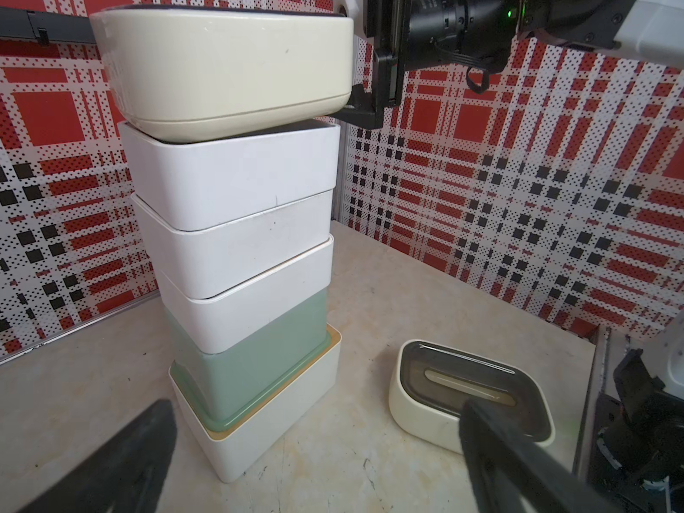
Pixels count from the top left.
### What depth would a depth sensor at the camera report for the white bottom box at 232,448? In centimeters, please. Just the number.
33

### Before approaching the white bottom box at 232,448, how far must I move horizontally and vertically to be lined up? In centimeters, please. Just the number. Use signs: + is left and down.
+9, +25

